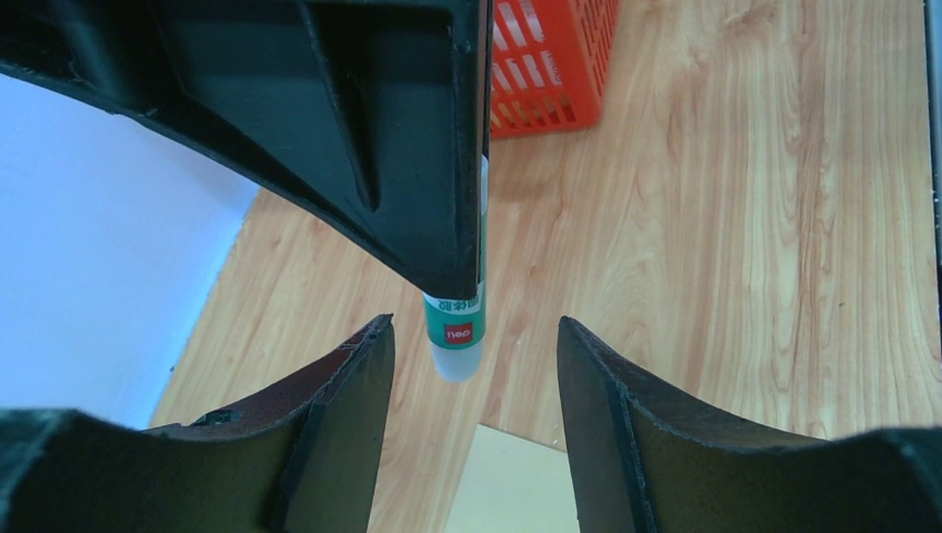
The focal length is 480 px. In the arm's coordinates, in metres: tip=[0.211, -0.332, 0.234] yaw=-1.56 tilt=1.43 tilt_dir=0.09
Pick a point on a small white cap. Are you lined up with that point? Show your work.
Small white cap: pixel (456, 361)
Spot straight below the gripper: (475, 327)
Offset right in the picture: about -0.009 m
Offset up in the picture: about -0.008 m
Picture right, in the arm's axes = (cos(yaw), sin(yaw)) = (cos(-1.56), sin(-1.56)) = (0.011, -1.000)
Picture up, in the arm's axes = (-sin(yaw), cos(yaw)) = (1.000, 0.011)
Move = offset right * picture right + offset up * picture up = -0.009 * (0.011, -1.000) + (-0.008) * (1.000, 0.011) = (-0.008, 0.009) m
Target = tip + move = (0.211, -0.332) + (-0.008, 0.009) = (0.203, -0.323) m
Length of the move = sqrt((-0.008)^2 + 0.009^2) = 0.012 m
Lined up (within 0.02 m)? 0.012 < 0.02, so yes
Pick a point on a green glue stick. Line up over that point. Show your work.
Green glue stick: pixel (456, 322)
Spot straight below the gripper: (475, 327)
Offset right in the picture: about 0.003 m
Offset up in the picture: about -0.005 m
Picture right, in the arm's axes = (cos(yaw), sin(yaw)) = (cos(-1.56), sin(-1.56)) = (0.011, -1.000)
Picture up, in the arm's axes = (-sin(yaw), cos(yaw)) = (1.000, 0.011)
Move = offset right * picture right + offset up * picture up = 0.003 * (0.011, -1.000) + (-0.005) * (1.000, 0.011) = (-0.005, -0.003) m
Target = tip + move = (0.211, -0.332) + (-0.005, -0.003) = (0.206, -0.335) m
Length of the move = sqrt((-0.005)^2 + (-0.003)^2) = 0.006 m
Already lined up (within 0.02 m)? 0.006 < 0.02, so yes
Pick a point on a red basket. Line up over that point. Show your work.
Red basket: pixel (554, 33)
Spot straight below the gripper: (475, 327)
Offset right in the picture: about 0.012 m
Offset up in the picture: about 0.259 m
Picture right, in the arm's axes = (cos(yaw), sin(yaw)) = (cos(-1.56), sin(-1.56)) = (0.011, -1.000)
Picture up, in the arm's axes = (-sin(yaw), cos(yaw)) = (1.000, 0.011)
Move = offset right * picture right + offset up * picture up = 0.012 * (0.011, -1.000) + 0.259 * (1.000, 0.011) = (0.259, -0.009) m
Target = tip + move = (0.211, -0.332) + (0.259, -0.009) = (0.470, -0.341) m
Length of the move = sqrt(0.259^2 + (-0.009)^2) = 0.259 m
Already lined up (within 0.02 m)? 0.259 >= 0.02, so no
